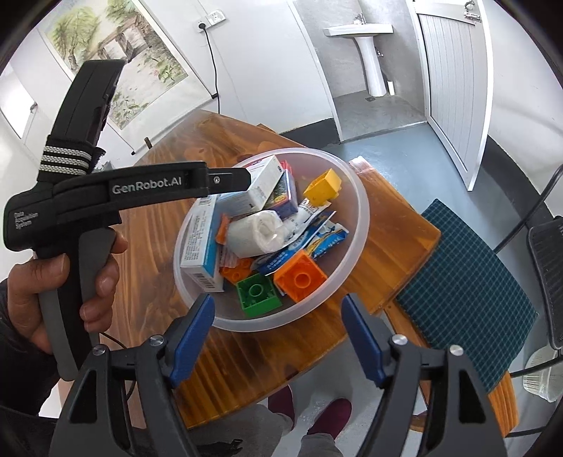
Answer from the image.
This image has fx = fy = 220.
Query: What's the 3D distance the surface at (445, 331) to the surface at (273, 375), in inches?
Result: 14.5
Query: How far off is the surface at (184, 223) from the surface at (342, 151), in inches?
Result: 54.1
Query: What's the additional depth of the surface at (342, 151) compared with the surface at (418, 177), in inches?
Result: 13.4
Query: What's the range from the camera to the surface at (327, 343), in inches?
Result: 6.4
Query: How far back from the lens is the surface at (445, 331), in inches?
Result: 11.9
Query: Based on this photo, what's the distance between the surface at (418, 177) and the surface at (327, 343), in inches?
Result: 49.1
